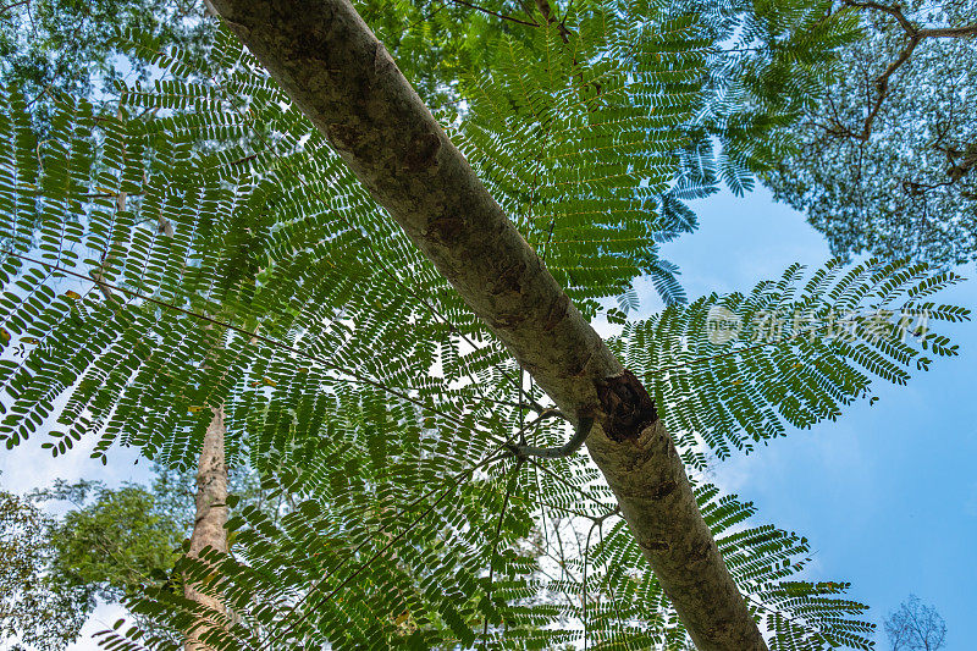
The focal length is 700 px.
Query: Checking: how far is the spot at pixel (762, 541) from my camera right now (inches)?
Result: Estimated at 45.2 inches.
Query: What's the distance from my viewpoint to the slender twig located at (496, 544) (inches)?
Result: About 39.3 inches from the camera.
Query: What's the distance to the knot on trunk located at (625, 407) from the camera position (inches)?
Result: Depth: 32.2 inches.
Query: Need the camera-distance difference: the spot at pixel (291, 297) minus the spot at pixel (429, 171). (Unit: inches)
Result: 12.0 inches more distance.
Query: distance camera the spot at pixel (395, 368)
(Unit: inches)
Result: That's 38.8 inches.
